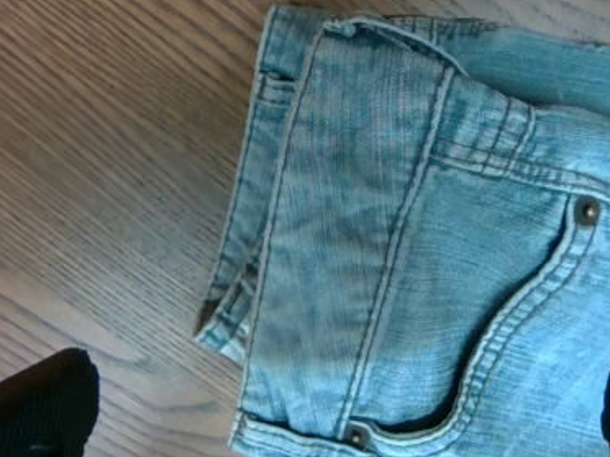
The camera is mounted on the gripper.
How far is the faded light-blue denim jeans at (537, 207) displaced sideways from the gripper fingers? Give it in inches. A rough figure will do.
right by 3 inches

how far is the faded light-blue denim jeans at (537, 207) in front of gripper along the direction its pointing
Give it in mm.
125 millimetres

